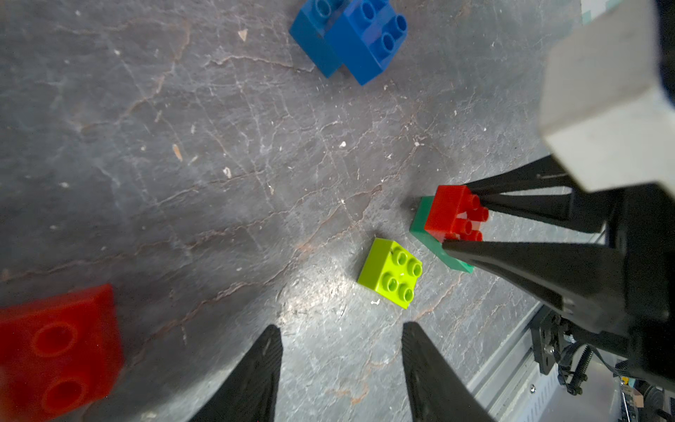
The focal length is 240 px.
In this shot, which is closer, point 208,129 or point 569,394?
point 208,129

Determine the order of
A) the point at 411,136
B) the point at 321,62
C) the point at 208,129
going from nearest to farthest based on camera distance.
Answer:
1. the point at 208,129
2. the point at 321,62
3. the point at 411,136

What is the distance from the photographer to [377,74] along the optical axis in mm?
125

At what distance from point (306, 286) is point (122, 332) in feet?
0.265

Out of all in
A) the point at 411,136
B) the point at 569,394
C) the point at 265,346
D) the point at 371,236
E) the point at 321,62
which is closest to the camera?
the point at 265,346

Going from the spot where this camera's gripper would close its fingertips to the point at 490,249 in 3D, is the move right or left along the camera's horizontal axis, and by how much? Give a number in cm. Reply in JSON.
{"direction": "right", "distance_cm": 8.6}

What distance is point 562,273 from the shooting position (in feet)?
0.350

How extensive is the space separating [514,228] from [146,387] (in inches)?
13.58

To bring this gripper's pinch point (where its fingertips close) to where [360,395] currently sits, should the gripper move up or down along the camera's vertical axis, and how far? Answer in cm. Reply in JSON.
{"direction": "down", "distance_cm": 6.8}

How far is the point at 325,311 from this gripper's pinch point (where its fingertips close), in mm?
50

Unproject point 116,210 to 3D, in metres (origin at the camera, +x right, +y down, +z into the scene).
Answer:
(-0.090, 0.002, 0.094)

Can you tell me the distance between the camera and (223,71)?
11.6cm

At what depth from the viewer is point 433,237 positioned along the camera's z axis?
0.567 ft

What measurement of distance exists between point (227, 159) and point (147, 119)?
3.4 cm

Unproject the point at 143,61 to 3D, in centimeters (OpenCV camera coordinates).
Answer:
(-8.3, -5.7, 10.0)

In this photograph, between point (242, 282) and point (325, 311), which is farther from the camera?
point (325, 311)

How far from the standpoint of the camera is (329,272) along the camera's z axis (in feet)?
0.478

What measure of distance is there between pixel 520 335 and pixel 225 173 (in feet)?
1.183

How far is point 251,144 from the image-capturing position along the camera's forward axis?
0.123 metres

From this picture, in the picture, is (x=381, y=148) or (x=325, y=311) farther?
(x=381, y=148)

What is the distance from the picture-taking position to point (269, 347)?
0.080m

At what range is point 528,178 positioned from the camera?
0.420 feet

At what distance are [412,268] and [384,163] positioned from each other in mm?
71

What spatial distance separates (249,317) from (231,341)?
1.2 cm

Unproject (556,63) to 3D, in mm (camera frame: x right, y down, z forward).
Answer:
(59, -36, 64)

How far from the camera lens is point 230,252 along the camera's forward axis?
0.116 meters

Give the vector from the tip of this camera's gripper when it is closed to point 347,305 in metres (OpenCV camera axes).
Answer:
(0.005, 0.010, 0.057)
